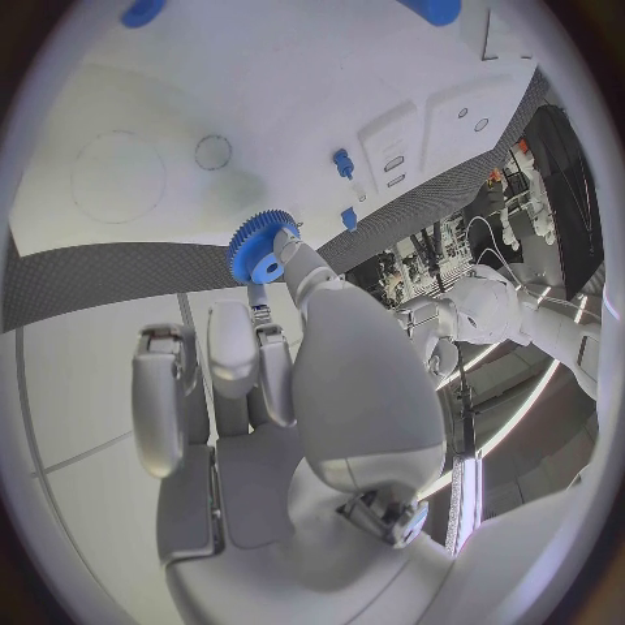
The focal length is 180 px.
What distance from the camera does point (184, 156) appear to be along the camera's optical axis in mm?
74

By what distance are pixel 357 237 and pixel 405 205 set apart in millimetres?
119

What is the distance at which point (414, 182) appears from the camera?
0.204 metres

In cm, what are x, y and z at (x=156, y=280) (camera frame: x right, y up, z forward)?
(-19.4, 3.3, 17.8)

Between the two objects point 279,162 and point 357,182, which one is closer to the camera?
point 279,162

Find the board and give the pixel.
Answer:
(261, 106)

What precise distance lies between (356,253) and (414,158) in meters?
0.352

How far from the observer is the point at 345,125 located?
0.330ft

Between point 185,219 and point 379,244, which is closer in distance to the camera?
point 185,219

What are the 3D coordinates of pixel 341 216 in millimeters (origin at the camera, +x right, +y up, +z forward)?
(52, 116, 247)

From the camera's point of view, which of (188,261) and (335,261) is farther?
(335,261)

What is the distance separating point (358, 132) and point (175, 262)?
0.215 m

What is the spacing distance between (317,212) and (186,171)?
0.159 m

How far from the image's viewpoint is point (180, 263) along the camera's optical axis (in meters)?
0.177

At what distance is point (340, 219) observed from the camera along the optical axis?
252 millimetres

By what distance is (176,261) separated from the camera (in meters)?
0.167

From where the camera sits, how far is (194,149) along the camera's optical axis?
0.241 ft

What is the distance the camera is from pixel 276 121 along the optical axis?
0.268 ft

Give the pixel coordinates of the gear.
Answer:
(263, 249)
